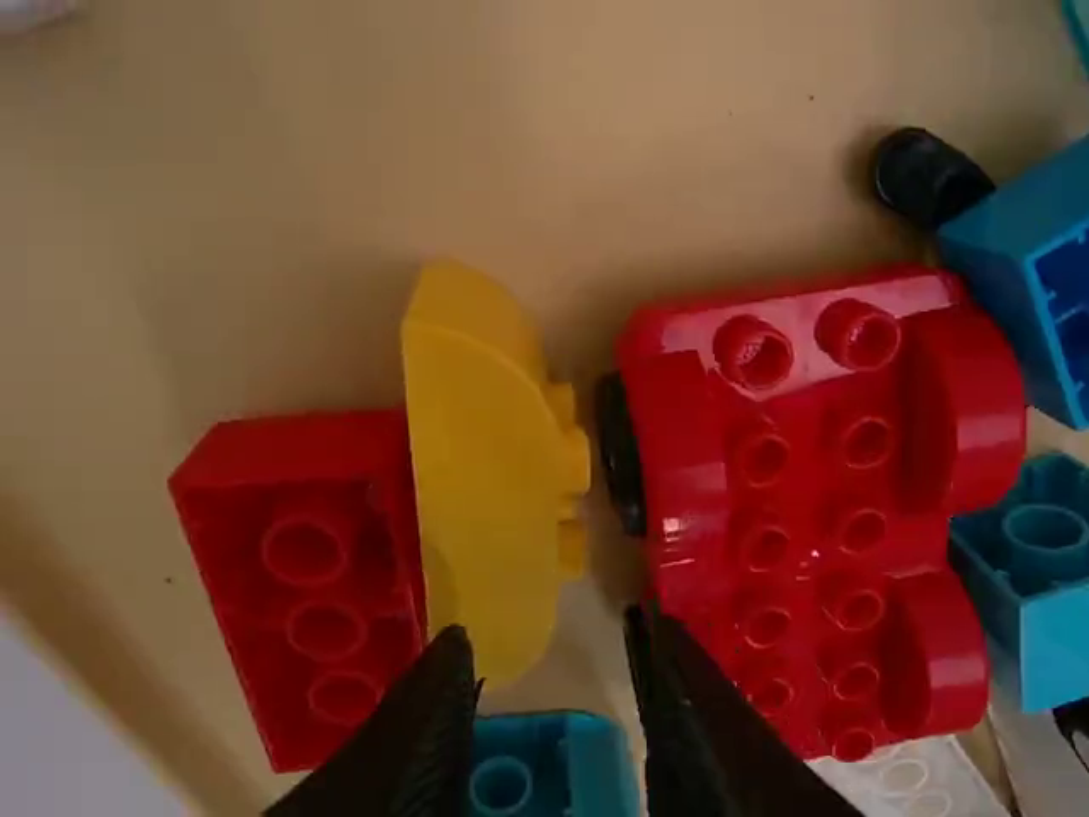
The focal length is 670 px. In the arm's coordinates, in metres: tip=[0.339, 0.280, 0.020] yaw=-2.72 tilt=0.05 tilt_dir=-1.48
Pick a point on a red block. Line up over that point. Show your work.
Red block: at (313, 594)
Going straight down, the gripper lands at: (561, 619)
Error right in the picture ~ -0.037 m
Error up in the picture ~ 0.005 m
Picture right, in the arm's axes = (cos(yaw), sin(yaw)) = (cos(-2.72), sin(-2.72)) = (-0.912, -0.409)
Picture up, in the arm's axes = (-sin(yaw), cos(yaw)) = (0.409, -0.912)
Move = error right * picture right + error up * picture up = -0.037 * (-0.912, -0.409) + 0.005 * (0.409, -0.912) = (0.036, 0.011) m
Target = tip + move = (0.339, 0.280) + (0.036, 0.011) = (0.375, 0.291) m
Length of the move = sqrt(0.036**2 + 0.011**2) = 0.038 m
Already lined up (within 0.02 m)? 0.038 >= 0.02, so no
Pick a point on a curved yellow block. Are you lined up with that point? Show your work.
Curved yellow block: at (487, 477)
Going straight down, the gripper lands at: (561, 619)
Error right in the picture ~ -0.009 m
Error up in the picture ~ 0.026 m
Picture right, in the arm's axes = (cos(yaw), sin(yaw)) = (cos(-2.72), sin(-2.72)) = (-0.912, -0.409)
Picture up, in the arm's axes = (-sin(yaw), cos(yaw)) = (0.409, -0.912)
Move = error right * picture right + error up * picture up = -0.009 * (-0.912, -0.409) + 0.026 * (0.409, -0.912) = (0.019, -0.020) m
Target = tip + move = (0.339, 0.280) + (0.019, -0.020) = (0.358, 0.260) m
Length of the move = sqrt(0.019**2 + (-0.020)**2) = 0.028 m
Lined up (within 0.02 m)? 0.028 >= 0.02, so no
